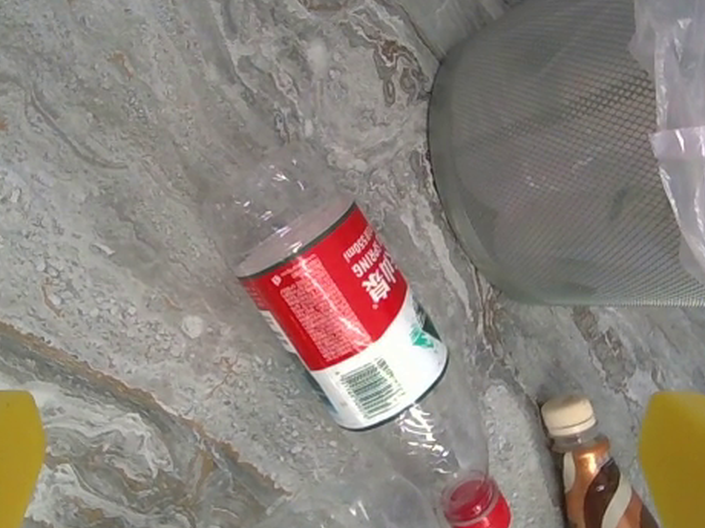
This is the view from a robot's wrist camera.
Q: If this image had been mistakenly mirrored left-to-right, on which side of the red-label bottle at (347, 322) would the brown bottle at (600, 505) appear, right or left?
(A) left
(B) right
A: (A) left
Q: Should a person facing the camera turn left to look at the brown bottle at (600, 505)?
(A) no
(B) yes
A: (B) yes
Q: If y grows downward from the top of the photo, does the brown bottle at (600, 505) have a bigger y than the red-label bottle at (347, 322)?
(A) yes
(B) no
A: (A) yes
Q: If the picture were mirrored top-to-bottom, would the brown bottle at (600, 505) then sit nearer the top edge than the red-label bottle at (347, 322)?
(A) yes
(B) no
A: (A) yes
